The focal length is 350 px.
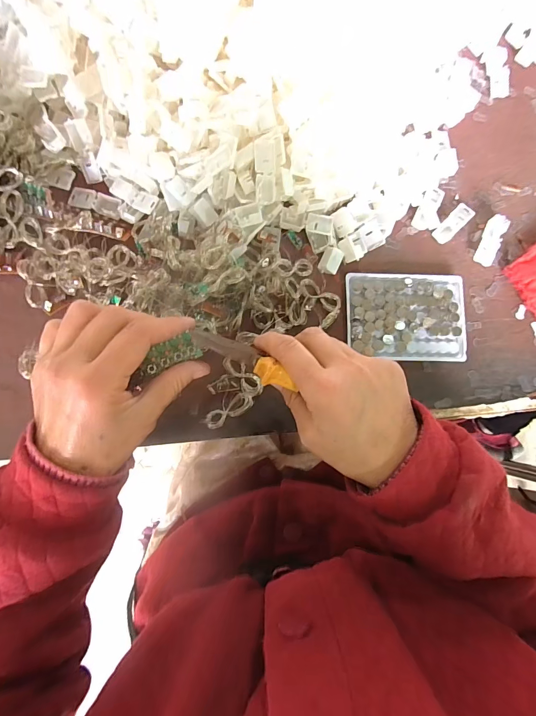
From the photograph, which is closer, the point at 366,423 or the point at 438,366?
the point at 366,423

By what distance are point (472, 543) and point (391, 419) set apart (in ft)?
0.288

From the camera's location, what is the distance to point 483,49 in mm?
429

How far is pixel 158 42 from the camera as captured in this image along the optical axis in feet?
1.095

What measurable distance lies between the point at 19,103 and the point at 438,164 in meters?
0.450

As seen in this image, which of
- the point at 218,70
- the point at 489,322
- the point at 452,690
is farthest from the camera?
the point at 489,322

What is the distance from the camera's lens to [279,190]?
0.344 meters

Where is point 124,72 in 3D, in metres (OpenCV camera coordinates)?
(-0.138, -0.275, 0.338)

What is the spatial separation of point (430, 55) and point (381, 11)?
7.4cm

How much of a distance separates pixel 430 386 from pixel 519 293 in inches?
5.86

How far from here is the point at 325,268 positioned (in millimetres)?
373

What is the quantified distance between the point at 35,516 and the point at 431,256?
42.5 centimetres

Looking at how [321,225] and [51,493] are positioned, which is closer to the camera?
[51,493]

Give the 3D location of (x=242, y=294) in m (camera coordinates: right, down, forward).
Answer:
(-0.026, -0.065, 0.362)

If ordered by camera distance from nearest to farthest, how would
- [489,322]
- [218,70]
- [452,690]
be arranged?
[452,690]
[218,70]
[489,322]

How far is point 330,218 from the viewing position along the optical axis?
374mm

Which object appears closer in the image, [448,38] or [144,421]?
[144,421]

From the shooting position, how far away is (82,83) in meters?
0.349

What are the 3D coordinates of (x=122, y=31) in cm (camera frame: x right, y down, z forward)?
(-13.5, -30.3, 32.7)

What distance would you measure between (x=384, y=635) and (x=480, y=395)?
0.871 ft

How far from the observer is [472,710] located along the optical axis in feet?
0.622

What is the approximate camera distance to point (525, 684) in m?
0.188

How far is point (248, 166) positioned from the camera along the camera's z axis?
13.56 inches
